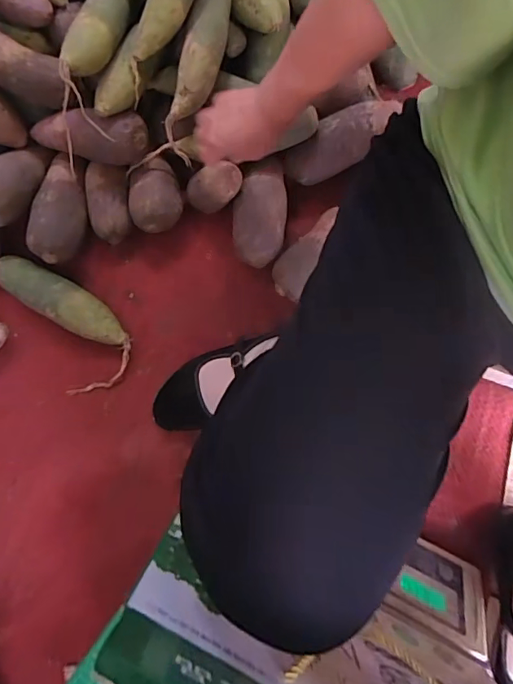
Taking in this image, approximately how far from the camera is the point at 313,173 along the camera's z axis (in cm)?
66.1

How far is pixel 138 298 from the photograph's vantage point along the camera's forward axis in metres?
0.70

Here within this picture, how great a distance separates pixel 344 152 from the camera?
63.8 centimetres

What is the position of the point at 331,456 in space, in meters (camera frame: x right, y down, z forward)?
(0.047, 0.065, 0.328)

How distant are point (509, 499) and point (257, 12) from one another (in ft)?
2.41

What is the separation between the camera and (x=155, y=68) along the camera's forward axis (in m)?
0.61

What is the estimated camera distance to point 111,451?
70.3 centimetres

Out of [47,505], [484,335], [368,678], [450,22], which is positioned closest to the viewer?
[450,22]

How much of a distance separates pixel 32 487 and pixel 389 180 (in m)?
0.62

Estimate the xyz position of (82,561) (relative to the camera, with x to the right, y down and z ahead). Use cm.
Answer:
(-23.5, 27.4, 70.6)

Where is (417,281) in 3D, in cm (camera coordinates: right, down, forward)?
(12.0, -5.3, 36.4)

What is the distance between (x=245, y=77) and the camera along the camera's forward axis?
0.62m

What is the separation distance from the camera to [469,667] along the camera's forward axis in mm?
569

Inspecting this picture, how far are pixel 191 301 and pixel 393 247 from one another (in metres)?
0.40

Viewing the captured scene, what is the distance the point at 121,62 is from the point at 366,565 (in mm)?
592

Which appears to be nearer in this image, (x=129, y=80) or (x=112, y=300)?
(x=129, y=80)

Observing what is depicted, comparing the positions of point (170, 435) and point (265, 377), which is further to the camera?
point (170, 435)

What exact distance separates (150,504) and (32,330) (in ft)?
0.96

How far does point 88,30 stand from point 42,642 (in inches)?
30.10

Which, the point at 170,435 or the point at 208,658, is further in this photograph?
the point at 170,435

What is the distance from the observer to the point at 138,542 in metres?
0.70

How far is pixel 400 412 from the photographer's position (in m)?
0.34

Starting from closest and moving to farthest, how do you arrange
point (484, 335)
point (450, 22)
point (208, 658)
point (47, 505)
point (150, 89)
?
1. point (450, 22)
2. point (208, 658)
3. point (484, 335)
4. point (150, 89)
5. point (47, 505)
